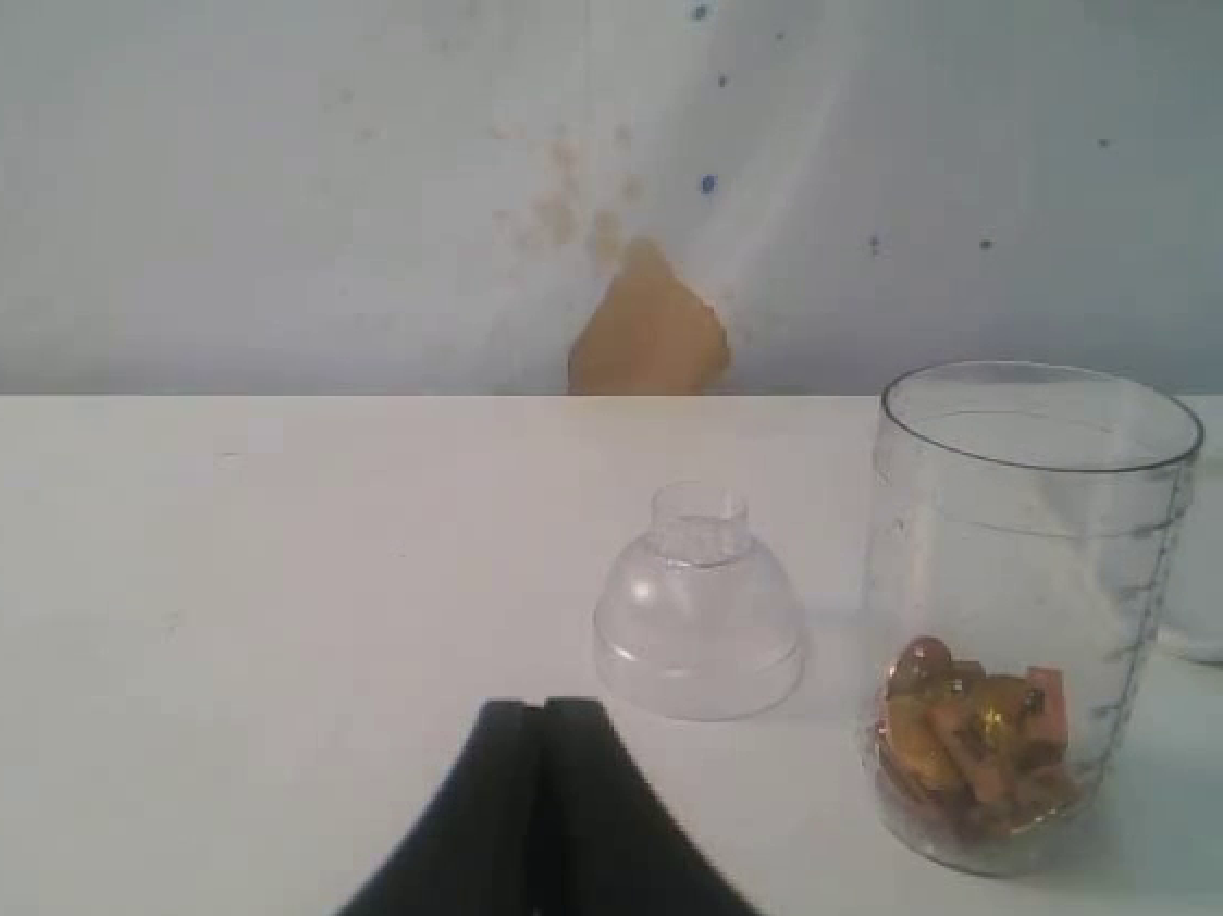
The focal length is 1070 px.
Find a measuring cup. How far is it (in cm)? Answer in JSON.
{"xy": [1026, 608], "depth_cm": 25.0}
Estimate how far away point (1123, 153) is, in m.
0.538
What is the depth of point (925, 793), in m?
0.285
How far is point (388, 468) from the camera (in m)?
0.531
